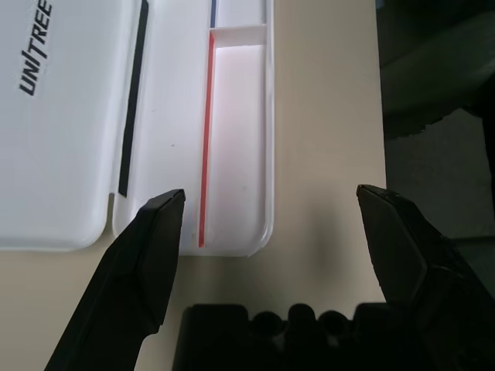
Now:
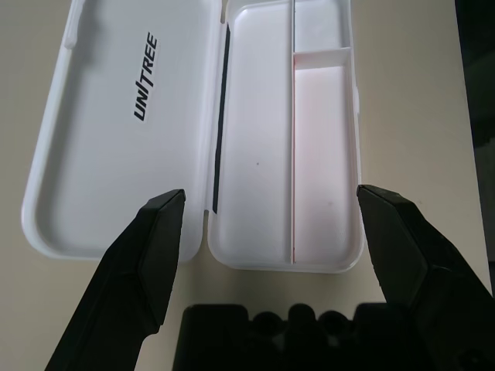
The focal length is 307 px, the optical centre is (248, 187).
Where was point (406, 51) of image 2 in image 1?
[327, 33]
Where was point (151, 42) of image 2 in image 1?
[44, 7]
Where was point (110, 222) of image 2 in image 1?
out of view
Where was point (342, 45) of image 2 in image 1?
[263, 21]
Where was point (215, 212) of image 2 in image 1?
[124, 195]
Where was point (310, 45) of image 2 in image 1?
[232, 21]
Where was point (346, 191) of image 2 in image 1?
[259, 175]
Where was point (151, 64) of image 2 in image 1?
[43, 33]
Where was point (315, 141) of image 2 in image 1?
[232, 123]
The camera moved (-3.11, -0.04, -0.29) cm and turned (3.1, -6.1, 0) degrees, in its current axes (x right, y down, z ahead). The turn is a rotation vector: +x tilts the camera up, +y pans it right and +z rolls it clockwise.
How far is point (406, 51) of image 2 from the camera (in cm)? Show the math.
Match in image 1: (327, 33)
Lens distortion: small
Corrected for the turn = (327, 33) rotated by (-3.1, 6.1, 0) degrees = (360, 49)
Shift in x = 360 − 406 = -46 px
Pixels from centre = 360 − 248 = 112 px
Depth = (focal length × move right − pixels from centre × move ahead) ÷ shift = (307 × (-3.11) − 112 × (-0.29)) ÷ (-46) = (-954.77 − (-32.48)) ÷ (-46) = -922.29 ÷ (-46) = 20.0 cm
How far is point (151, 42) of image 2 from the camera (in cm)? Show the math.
Match in image 1: (44, 7)
Lens distortion: small
Corrected for the turn = (44, 7) rotated by (-3.1, 6.1, 0) degrees = (93, 39)
Shift in x = 93 − 151 = -58 px
Pixels from centre = 93 − 248 = -155 px
Depth = (focal length × move right − pixels from centre × move ahead) ÷ shift = (307 × (-3.11) − (-155) × (-0.29)) ÷ (-58) = (-954.77 − 44.95) ÷ (-58) = -999.72 ÷ (-58) = 17.2 cm
